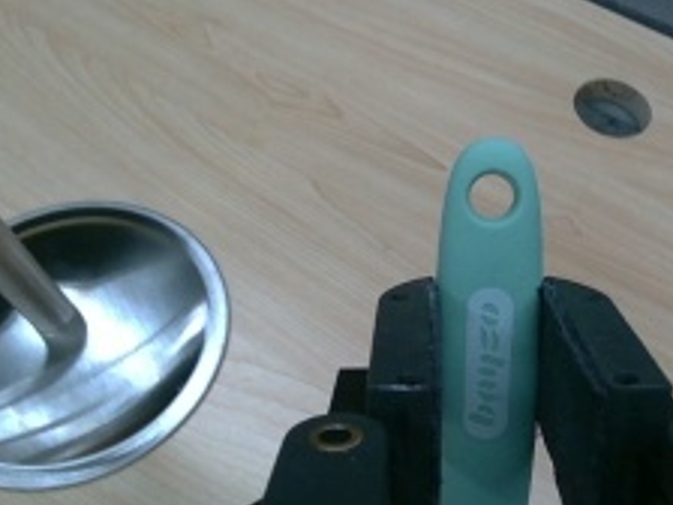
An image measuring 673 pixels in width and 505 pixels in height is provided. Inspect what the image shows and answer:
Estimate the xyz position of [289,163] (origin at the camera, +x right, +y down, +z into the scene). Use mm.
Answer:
(-25, -50, 381)

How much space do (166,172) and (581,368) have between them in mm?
332

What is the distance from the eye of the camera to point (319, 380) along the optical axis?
30.9 cm

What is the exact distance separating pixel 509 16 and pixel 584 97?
8.5 cm

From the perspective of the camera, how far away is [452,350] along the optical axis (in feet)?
0.326

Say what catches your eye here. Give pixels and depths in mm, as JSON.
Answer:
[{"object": "teal utensil handle", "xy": [488, 368], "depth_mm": 98}]

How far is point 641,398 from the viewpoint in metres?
0.068

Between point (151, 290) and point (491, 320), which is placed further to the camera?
point (151, 290)

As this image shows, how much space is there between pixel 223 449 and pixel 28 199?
0.585ft

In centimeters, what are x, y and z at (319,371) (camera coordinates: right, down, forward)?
(-0.7, 5.6, 31.1)

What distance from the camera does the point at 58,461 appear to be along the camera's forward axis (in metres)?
0.294

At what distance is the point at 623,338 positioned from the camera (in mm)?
79

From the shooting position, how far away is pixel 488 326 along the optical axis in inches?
3.78

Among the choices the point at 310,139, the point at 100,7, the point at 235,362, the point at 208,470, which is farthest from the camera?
the point at 100,7

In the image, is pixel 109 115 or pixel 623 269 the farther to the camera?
pixel 109 115

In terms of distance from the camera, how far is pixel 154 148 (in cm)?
39.0

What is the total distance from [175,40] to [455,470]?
0.390 metres

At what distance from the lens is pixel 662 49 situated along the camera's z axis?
1.379 ft
